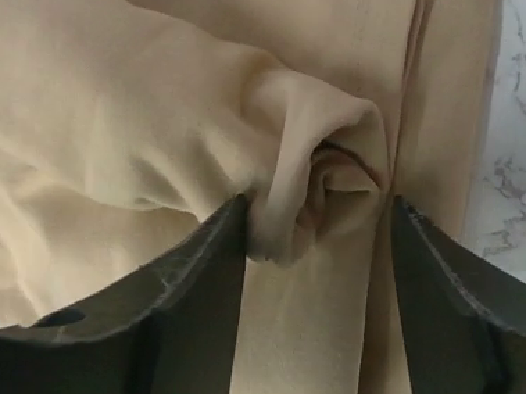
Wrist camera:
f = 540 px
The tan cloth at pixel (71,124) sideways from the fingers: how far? 2.7 inches to the left or so.
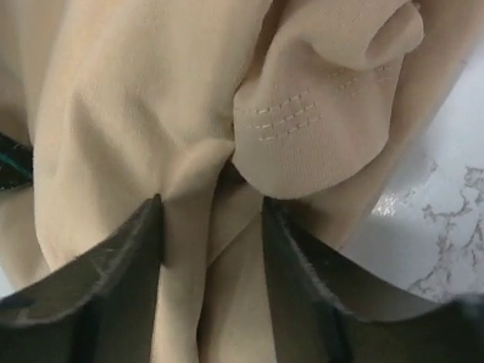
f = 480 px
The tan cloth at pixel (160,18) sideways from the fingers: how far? 0.5 inches to the left or so.
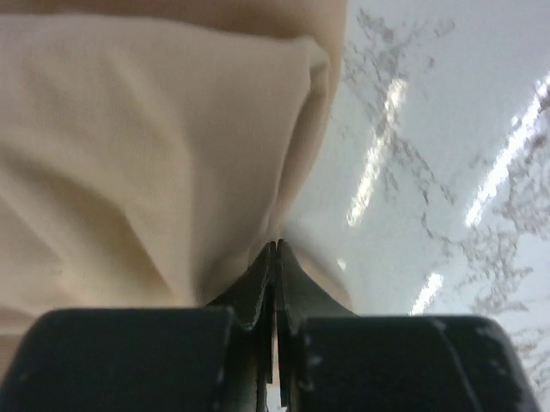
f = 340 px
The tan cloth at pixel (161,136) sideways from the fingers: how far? 1.7 inches to the left or so.
